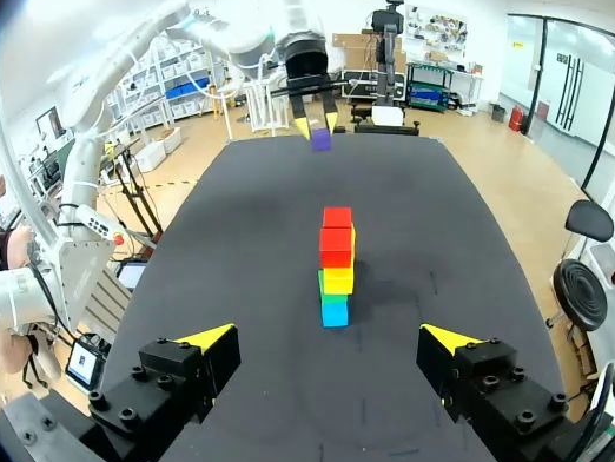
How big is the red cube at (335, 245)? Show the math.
True span ~ 3.9 cm
Endpoints: (335, 228), (335, 266)
Apparent span = 266 - 228 = 38 px
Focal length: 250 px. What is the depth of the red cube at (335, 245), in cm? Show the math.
Depth = focal length * true span / apparent span = 250 * 3.9 / 38 = 25.7 cm
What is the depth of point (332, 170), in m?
0.556
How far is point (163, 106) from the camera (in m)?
3.100
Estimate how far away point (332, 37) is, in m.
2.964
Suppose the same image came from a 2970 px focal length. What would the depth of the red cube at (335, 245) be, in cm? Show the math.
Depth = focal length * true span / apparent span = 2970 * 3.9 / 38 = 304.8 cm
